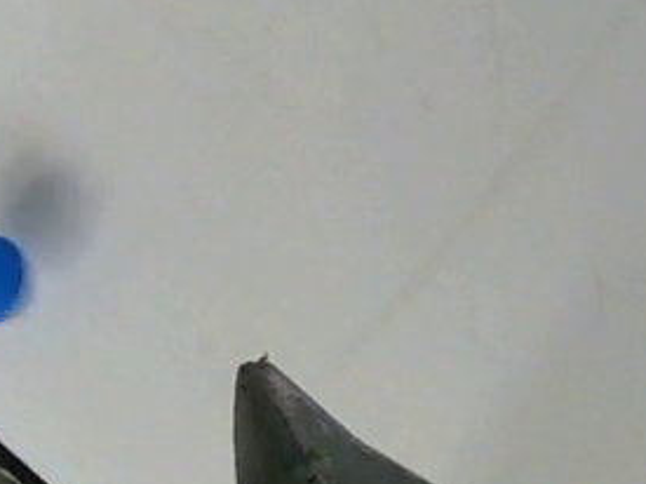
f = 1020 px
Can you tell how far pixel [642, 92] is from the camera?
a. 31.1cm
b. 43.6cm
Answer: a.
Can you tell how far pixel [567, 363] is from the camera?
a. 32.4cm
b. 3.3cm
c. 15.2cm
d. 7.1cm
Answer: a.
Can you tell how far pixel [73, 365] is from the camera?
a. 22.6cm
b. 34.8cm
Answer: b.
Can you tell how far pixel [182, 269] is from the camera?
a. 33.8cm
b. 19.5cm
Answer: a.
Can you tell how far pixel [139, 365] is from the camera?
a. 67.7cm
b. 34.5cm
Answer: b.
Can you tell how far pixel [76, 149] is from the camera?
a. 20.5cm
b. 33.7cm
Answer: b.
